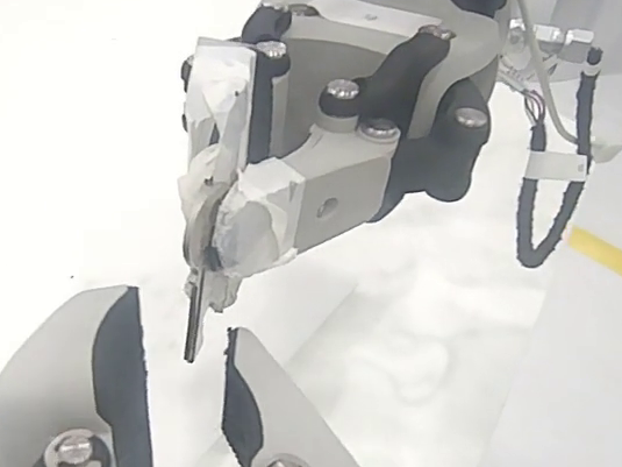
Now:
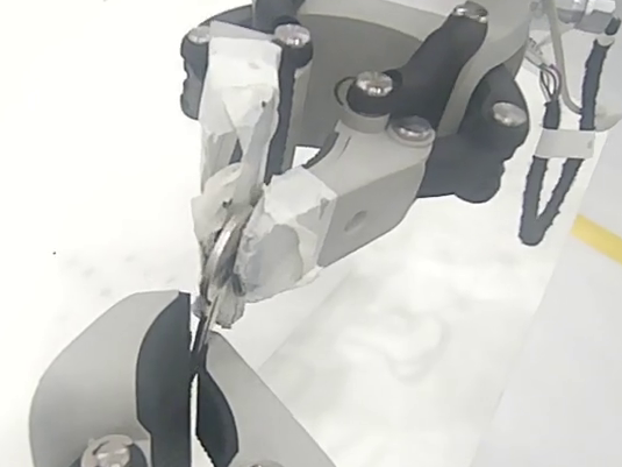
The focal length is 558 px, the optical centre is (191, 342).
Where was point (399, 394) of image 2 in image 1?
[404, 407]
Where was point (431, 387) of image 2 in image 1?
[435, 400]
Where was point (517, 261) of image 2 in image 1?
[522, 284]
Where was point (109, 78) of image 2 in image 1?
[121, 115]
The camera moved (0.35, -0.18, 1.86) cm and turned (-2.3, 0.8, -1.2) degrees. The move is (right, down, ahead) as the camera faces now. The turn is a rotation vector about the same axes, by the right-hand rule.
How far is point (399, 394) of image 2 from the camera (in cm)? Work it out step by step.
In image 1: (404, 407)
Lens distortion: small
Without the rotation = (404, 407) rotated by (2.3, -0.8, 1.2) degrees = (393, 388)
Parallax in x = 393 - 399 = -6 px, too small to triangulate
Depth by eye ~ 33.9 cm
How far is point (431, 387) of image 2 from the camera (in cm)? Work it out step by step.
In image 1: (435, 400)
Lens distortion: small
Without the rotation = (435, 400) rotated by (2.3, -0.8, 1.2) degrees = (424, 382)
Parallax in x = 424 - 431 = -7 px, too small to triangulate
Depth by eye ~ 34.7 cm
